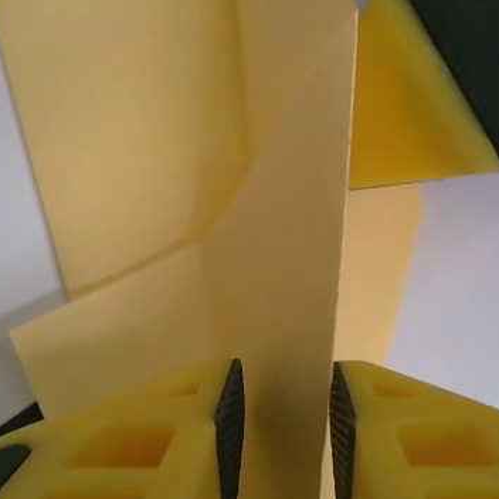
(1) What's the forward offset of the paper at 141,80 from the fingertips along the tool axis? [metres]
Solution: 0.061 metres
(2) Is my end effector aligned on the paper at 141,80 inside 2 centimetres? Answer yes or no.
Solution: No
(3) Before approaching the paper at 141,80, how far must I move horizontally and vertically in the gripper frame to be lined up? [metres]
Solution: Left by 0.035 metres / up by 0.035 metres
